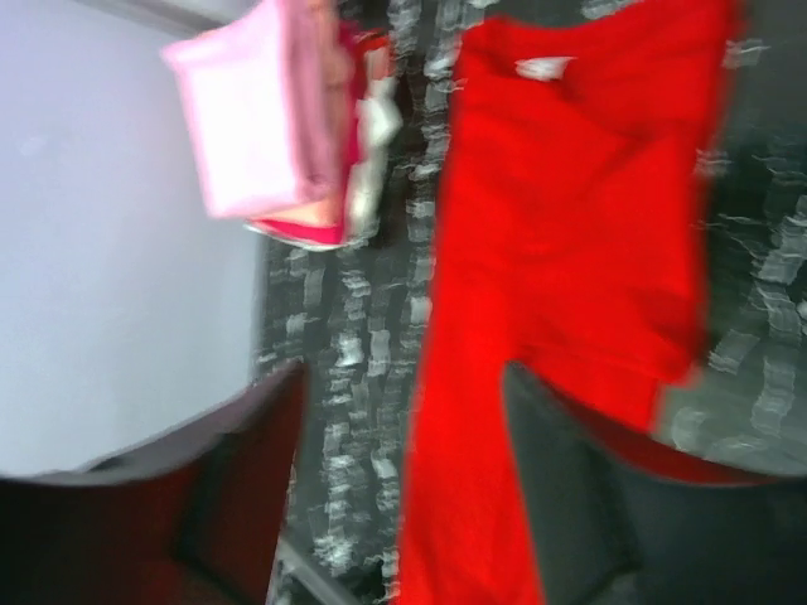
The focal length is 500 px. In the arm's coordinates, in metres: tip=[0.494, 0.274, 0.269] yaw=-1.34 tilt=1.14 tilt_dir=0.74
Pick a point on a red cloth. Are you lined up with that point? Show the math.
Red cloth: pixel (570, 271)
Where the gripper would land if lowered vertically: (688, 346)
Gap right in the picture ≈ -0.080 m
Gap up in the picture ≈ 0.056 m
Picture right, in the arm's axes = (cos(yaw), sin(yaw)) = (cos(-1.34), sin(-1.34)) = (0.229, -0.973)
Picture up, in the arm's axes = (-sin(yaw), cos(yaw)) = (0.973, 0.229)
Move = gap right × picture right + gap up × picture up = -0.080 × (0.229, -0.973) + 0.056 × (0.973, 0.229) = (0.036, 0.091) m
New position = tip + move = (0.494, 0.274) + (0.036, 0.091) = (0.530, 0.365) m
Distance to move = √(0.036² + 0.091²) = 0.098 m
Lined up (within 0.02 m)? 0.098 ≥ 0.02, so no
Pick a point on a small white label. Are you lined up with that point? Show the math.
Small white label: pixel (547, 68)
Where the gripper would land if lowered vertically: (688, 346)
Gap right in the picture ≈ -0.090 m
Gap up in the picture ≈ 0.216 m
Picture right, in the arm's axes = (cos(yaw), sin(yaw)) = (cos(-1.34), sin(-1.34)) = (0.229, -0.973)
Picture up, in the arm's axes = (-sin(yaw), cos(yaw)) = (0.973, 0.229)
Move = gap right × picture right + gap up × picture up = -0.090 × (0.229, -0.973) + 0.216 × (0.973, 0.229) = (0.190, 0.137) m
New position = tip + move = (0.494, 0.274) + (0.190, 0.137) = (0.684, 0.411) m
Distance to move = √(0.190² + 0.137²) = 0.234 m
Lined up (within 0.02 m)? 0.234 ≥ 0.02, so no
